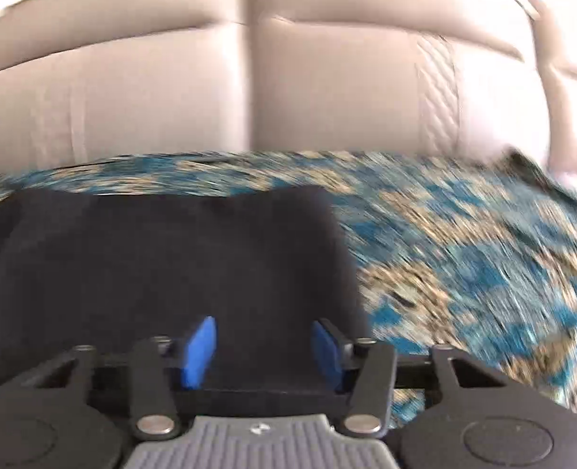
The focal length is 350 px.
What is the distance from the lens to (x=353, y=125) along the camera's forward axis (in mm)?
568

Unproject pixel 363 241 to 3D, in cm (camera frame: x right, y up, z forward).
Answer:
(6.1, -0.5, 28.5)

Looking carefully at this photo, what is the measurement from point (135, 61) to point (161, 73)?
54 mm

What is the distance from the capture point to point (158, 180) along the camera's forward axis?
0.424 m

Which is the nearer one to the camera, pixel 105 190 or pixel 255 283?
pixel 255 283

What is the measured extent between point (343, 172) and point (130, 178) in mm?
283

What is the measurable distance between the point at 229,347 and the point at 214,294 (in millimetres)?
44

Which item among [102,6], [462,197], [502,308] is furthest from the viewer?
[102,6]

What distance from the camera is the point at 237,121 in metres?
0.556

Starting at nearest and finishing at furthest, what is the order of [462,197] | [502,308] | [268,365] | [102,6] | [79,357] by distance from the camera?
[79,357] → [268,365] → [502,308] → [462,197] → [102,6]

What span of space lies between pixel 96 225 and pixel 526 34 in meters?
0.924

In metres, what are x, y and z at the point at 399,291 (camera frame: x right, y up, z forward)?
(0.078, -0.039, 0.236)

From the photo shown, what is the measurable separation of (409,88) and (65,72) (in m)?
0.602

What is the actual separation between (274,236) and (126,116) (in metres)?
0.403

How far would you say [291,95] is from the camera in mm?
557

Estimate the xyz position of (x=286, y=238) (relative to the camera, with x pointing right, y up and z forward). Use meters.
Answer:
(-0.001, -0.003, 0.262)

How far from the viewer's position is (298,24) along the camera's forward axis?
0.551 meters

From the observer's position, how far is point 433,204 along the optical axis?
0.351 meters

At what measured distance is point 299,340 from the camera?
197 millimetres

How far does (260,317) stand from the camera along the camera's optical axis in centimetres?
21.2

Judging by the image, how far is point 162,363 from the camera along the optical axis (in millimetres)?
79

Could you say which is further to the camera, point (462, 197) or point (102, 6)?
point (102, 6)

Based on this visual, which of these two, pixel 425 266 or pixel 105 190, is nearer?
pixel 425 266
